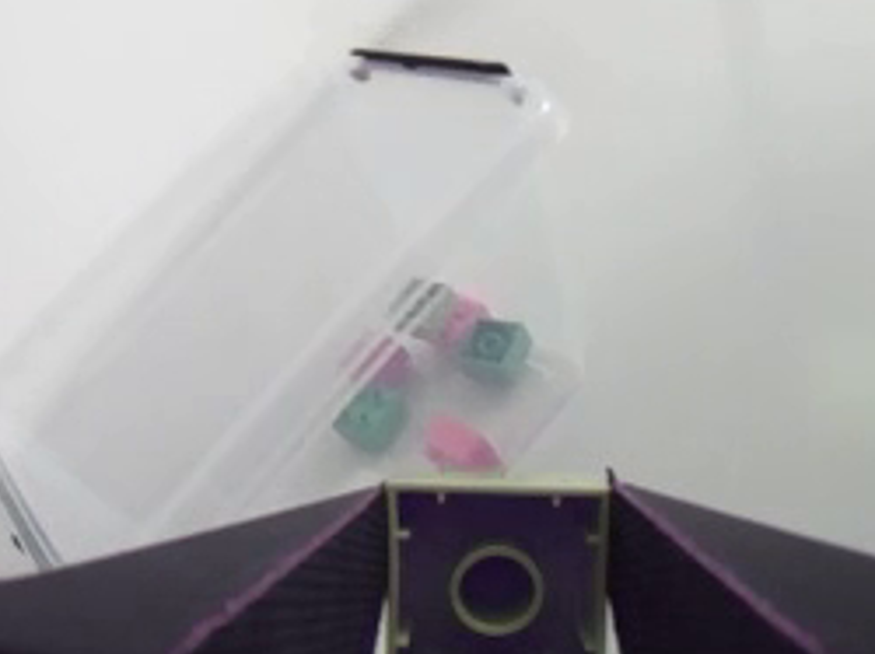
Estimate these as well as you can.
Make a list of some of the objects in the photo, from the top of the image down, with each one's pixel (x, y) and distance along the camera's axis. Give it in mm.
- teal cube: [495, 351]; 366 mm
- pink block: [386, 361]; 302 mm
- teal cube: [372, 421]; 311 mm
- pink block: [453, 445]; 370 mm

